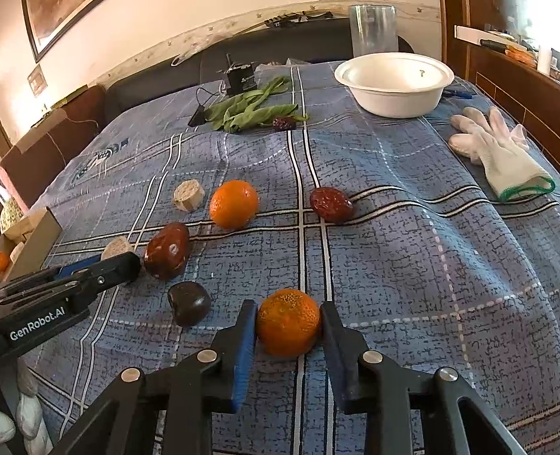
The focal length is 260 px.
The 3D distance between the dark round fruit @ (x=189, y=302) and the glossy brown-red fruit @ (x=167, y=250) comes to 41 mm.
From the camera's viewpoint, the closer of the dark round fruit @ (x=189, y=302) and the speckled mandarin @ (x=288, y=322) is the speckled mandarin.
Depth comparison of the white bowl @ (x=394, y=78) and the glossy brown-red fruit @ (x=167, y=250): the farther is the white bowl.
